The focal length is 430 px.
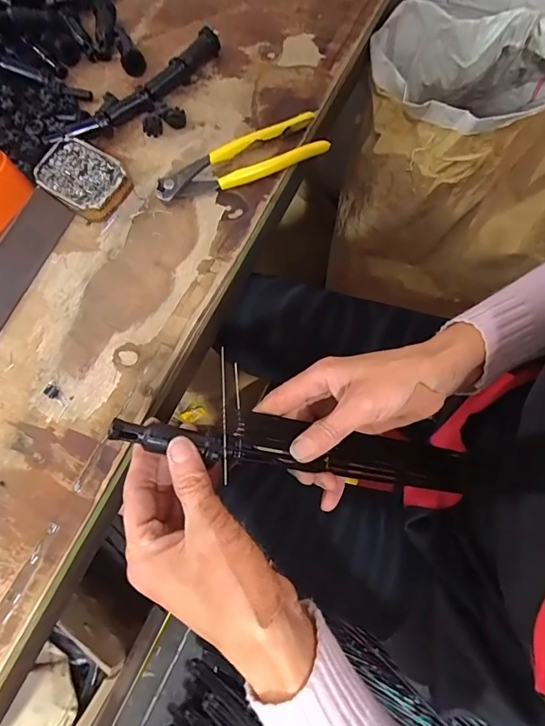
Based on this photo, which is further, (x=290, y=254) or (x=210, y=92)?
(x=290, y=254)

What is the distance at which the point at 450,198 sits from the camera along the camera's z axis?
1.642 ft

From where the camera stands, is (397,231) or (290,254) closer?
(397,231)

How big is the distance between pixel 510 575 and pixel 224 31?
0.57m

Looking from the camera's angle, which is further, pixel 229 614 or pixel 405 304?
pixel 405 304

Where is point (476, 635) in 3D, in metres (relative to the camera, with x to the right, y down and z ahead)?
(0.176, 0.235, 0.368)

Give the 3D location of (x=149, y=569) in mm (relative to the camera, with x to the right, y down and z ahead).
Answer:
(-66, 112, 229)

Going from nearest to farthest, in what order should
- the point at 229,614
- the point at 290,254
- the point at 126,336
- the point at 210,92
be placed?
the point at 229,614, the point at 126,336, the point at 210,92, the point at 290,254

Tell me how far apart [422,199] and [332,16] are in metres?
0.21

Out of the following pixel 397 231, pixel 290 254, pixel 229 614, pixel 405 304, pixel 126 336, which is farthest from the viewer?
pixel 290 254

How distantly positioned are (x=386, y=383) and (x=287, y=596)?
142 millimetres

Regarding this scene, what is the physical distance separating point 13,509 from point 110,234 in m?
0.25

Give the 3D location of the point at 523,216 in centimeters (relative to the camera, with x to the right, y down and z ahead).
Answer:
(29.2, -17.1, 49.5)

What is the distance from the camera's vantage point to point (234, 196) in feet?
1.31

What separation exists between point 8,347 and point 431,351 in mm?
358

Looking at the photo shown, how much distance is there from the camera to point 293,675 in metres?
0.21

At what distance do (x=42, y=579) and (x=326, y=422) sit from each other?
0.25 metres

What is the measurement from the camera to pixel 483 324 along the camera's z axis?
30.2 cm

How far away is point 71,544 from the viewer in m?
0.33

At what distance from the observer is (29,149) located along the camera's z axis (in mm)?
415

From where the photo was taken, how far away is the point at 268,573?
0.23m

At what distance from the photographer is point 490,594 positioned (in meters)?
0.37

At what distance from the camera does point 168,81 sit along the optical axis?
1.418 feet
